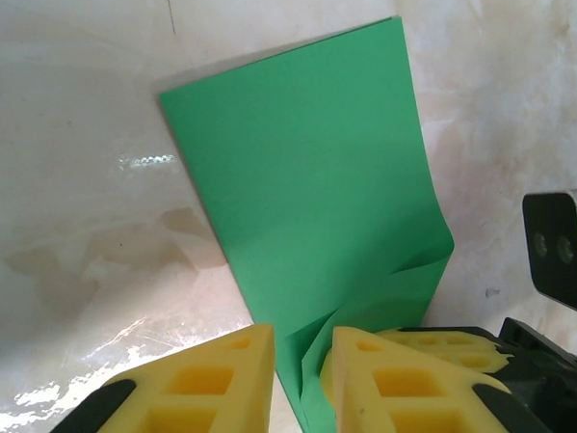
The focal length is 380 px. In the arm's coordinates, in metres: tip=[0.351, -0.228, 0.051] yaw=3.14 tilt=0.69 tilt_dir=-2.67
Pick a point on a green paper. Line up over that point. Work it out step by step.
Green paper: pixel (301, 144)
Going straight down, the gripper lands at: (237, 295)
Error right in the picture ~ 0.024 m
Error up in the picture ~ 0.048 m
Picture right, in the arm's axes = (cos(yaw), sin(yaw)) = (cos(3.14), sin(3.14)) = (-1.000, 0.002)
Picture up, in the arm's axes = (-sin(yaw), cos(yaw)) = (-0.002, -1.000)
Move = error right * picture right + error up * picture up = 0.024 * (-1.000, 0.002) + 0.048 * (-0.002, -1.000) = (-0.024, -0.048) m
New position = tip + move = (0.351, -0.228) + (-0.024, -0.048) = (0.327, -0.276) m
Distance to move = sqrt((-0.024)**2 + (-0.048)**2) = 0.054 m
Lined up to begin with (within 0.02 m)? 0.054 >= 0.02, so no
